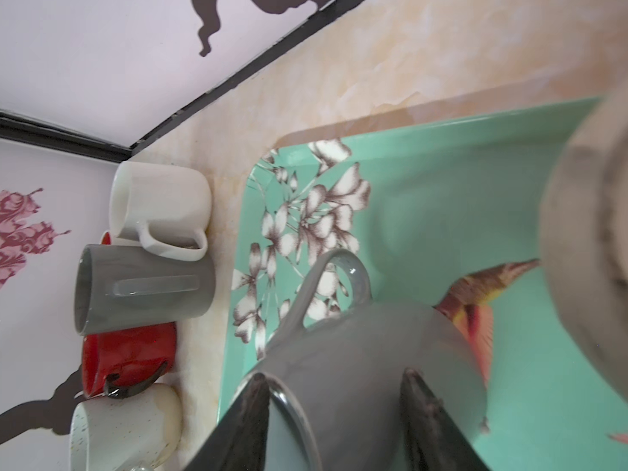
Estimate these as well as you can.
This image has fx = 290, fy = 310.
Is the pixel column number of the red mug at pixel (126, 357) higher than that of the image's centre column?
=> no
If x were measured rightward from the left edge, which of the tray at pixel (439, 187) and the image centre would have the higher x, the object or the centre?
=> the object
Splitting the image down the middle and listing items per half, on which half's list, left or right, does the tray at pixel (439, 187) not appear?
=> left
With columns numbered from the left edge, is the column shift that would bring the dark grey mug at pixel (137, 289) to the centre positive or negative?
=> positive
